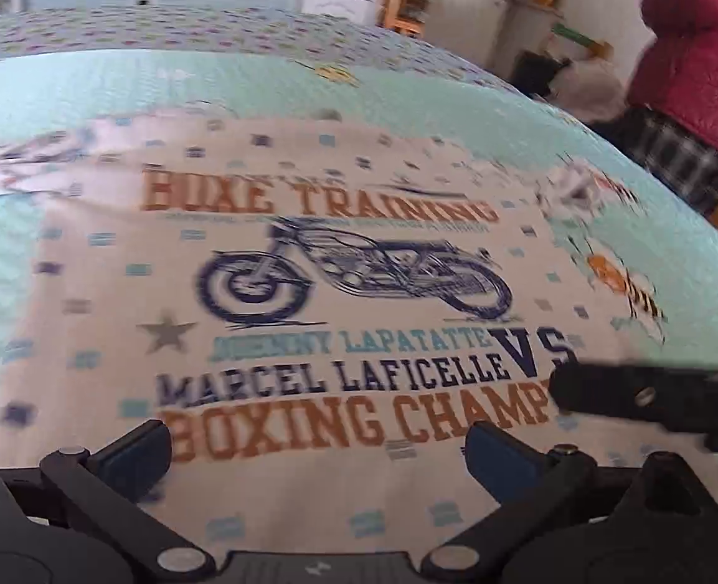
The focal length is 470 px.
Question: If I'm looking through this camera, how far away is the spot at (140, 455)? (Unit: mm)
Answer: about 106 millimeters

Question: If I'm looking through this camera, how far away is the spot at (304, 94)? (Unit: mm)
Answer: about 493 millimeters

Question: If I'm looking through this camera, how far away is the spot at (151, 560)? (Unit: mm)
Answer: about 55 millimeters

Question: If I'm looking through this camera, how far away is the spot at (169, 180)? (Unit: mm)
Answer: about 262 millimeters

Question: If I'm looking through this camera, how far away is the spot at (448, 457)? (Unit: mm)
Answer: about 158 millimeters

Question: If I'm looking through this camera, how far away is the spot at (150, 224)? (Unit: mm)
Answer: about 223 millimeters

